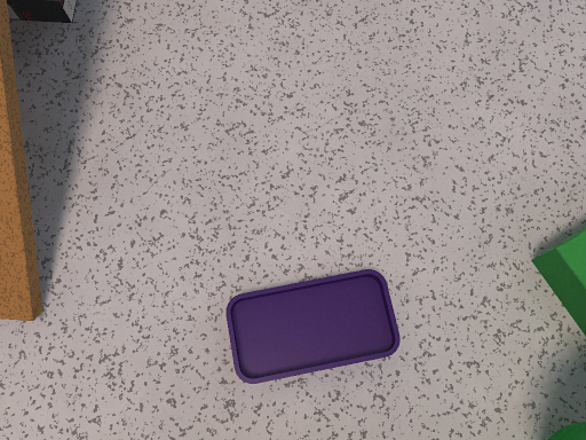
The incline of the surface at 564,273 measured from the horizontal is 90 deg.
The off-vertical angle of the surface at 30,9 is 0 deg.
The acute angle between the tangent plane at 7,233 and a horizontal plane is 36 deg.
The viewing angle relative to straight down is 16 deg.
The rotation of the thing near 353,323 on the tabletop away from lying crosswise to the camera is 11 deg.
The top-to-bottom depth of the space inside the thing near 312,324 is 8 millimeters.
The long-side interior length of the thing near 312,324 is 73 millimeters.
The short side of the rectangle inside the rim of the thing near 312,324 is 37 millimeters.
